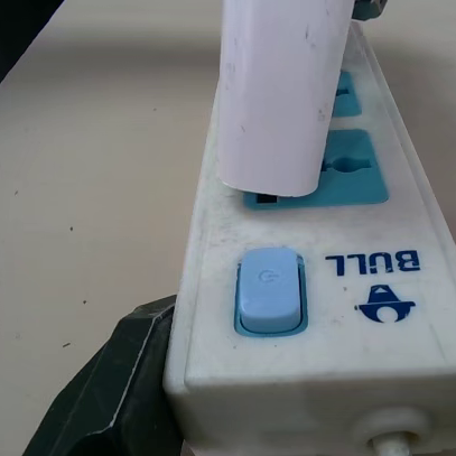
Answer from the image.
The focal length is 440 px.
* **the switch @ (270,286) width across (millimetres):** 11
